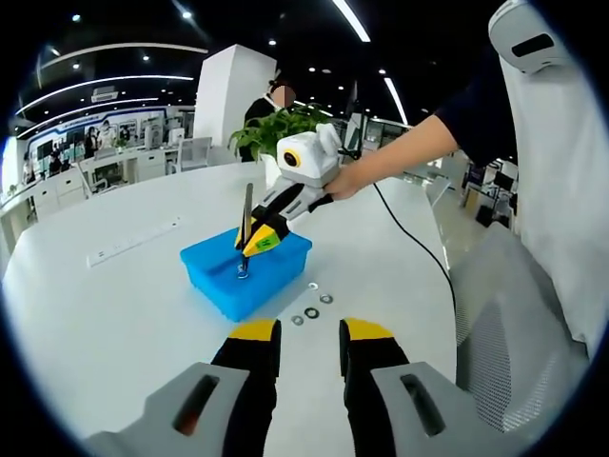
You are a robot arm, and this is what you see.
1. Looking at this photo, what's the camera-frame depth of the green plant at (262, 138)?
About 632 millimeters.
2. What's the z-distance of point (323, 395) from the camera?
About 144 millimeters.
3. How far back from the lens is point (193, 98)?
About 4161 millimeters.
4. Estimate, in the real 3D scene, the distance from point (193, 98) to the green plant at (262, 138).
About 5837 millimeters.
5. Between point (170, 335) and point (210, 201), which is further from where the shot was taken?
Point (210, 201).
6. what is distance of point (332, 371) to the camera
About 170 millimeters.
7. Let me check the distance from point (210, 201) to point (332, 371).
About 547 millimeters.
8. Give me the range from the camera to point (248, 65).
About 2418 millimeters.
